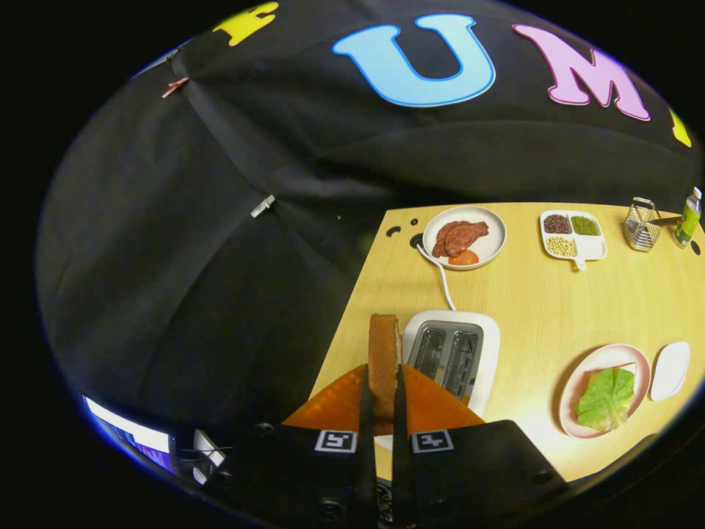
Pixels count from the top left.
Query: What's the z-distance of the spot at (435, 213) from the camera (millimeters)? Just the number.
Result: 651
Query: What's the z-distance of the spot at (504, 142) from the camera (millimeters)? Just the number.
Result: 409
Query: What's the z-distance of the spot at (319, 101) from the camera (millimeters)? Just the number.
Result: 475
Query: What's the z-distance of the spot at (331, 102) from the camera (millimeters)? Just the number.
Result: 470
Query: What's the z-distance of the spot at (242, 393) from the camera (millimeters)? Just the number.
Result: 651
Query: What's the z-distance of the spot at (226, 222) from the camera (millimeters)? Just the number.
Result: 657
